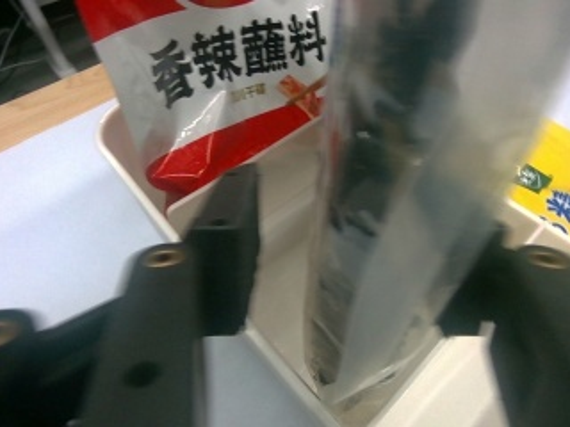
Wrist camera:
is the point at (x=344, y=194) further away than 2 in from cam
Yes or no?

yes

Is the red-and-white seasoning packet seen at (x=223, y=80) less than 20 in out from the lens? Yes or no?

yes

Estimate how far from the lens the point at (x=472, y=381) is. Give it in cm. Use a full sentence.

Along the camera's viewing axis, the point at (x=472, y=381) is 18.2 cm out.

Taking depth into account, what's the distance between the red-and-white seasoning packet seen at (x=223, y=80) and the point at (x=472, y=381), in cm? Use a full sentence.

Measured in 3D, the distance from the red-and-white seasoning packet seen at (x=223, y=80) to the point at (x=472, y=381) is 19.3 cm.

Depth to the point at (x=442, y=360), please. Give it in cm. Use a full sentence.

The estimated depth of the point at (x=442, y=360) from the camera is 18.9 cm.

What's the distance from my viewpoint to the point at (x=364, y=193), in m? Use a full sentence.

The z-distance from the camera to the point at (x=364, y=193) is 0.071 m.

